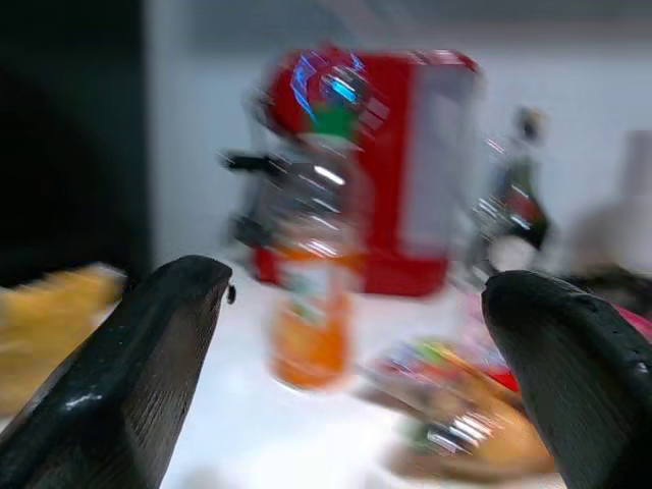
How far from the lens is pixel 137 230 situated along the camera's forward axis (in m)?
0.831

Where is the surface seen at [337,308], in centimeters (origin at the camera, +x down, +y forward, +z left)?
(4.5, 27.1, -0.8)

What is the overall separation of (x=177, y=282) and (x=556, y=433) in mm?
77

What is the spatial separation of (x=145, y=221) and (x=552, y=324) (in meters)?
0.861

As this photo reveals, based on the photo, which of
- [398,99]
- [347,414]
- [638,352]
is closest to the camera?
[638,352]

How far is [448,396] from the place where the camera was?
22.7 centimetres

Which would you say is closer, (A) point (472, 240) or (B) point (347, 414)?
(B) point (347, 414)

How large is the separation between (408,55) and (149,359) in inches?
17.65

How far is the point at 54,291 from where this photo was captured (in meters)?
0.234

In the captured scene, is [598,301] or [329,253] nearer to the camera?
[598,301]

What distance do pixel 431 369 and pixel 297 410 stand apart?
0.086m

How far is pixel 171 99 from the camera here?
2.823 ft

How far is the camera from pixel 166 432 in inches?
2.81

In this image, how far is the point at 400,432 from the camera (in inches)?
8.98

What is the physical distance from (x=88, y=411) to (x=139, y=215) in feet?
2.809

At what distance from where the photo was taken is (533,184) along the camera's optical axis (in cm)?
56.3

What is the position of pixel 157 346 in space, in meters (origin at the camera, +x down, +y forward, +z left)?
(0.016, 0.064, 0.026)

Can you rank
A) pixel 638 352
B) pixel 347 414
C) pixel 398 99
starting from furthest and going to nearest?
pixel 398 99 → pixel 347 414 → pixel 638 352

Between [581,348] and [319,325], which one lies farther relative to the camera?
[319,325]

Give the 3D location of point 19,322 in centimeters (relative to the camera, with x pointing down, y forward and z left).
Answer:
(4.3, 21.5, 16.0)

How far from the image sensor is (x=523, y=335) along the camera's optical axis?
86mm

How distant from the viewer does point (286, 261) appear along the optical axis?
274mm

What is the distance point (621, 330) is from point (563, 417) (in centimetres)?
2.0
